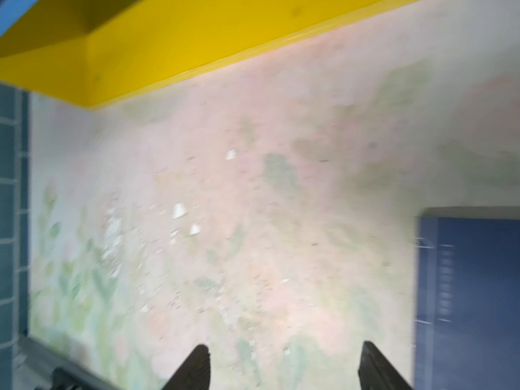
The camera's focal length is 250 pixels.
The forward offset of the blue board at (507, 319) from the gripper's fingertips along the approach axis is 1.7 inches.
To be in line with the blue board at (507, 319), the fingertips should slide 5.4 inches right.
